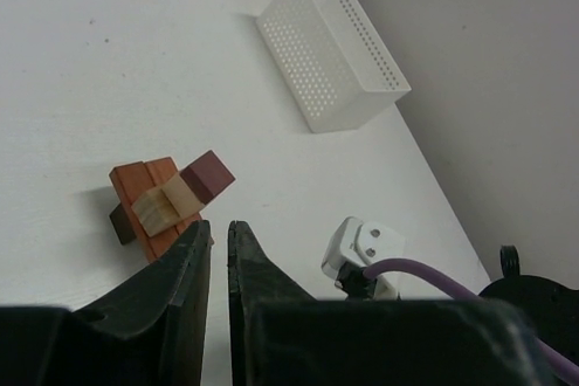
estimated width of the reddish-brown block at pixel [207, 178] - 0.030 m
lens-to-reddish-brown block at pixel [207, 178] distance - 0.324 m
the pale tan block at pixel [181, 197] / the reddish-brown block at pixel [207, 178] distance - 0.026 m
